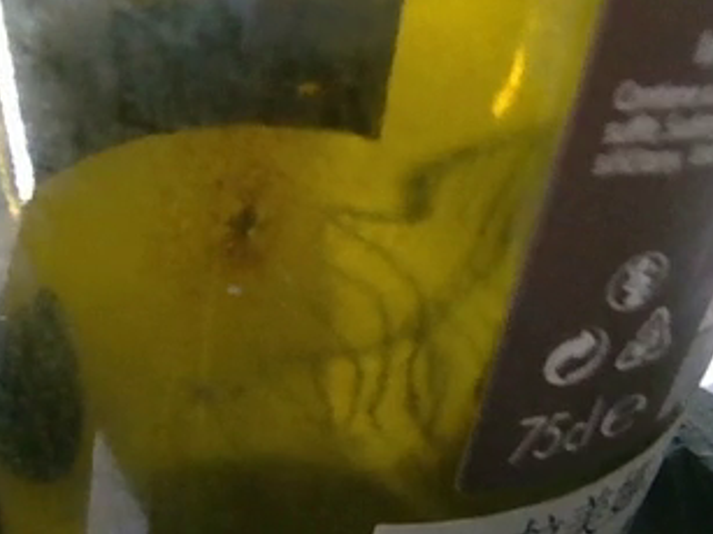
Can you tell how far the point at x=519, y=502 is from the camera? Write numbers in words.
seventy-four millimetres
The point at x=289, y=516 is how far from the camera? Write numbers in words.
seventy-two millimetres
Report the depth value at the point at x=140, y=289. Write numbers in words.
sixty-four millimetres
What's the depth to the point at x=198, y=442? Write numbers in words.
seventy millimetres
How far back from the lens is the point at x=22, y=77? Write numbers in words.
fifty-nine millimetres
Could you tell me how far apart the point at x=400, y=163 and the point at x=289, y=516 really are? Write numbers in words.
thirty millimetres
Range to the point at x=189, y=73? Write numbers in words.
fifty-six millimetres
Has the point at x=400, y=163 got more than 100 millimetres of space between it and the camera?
no
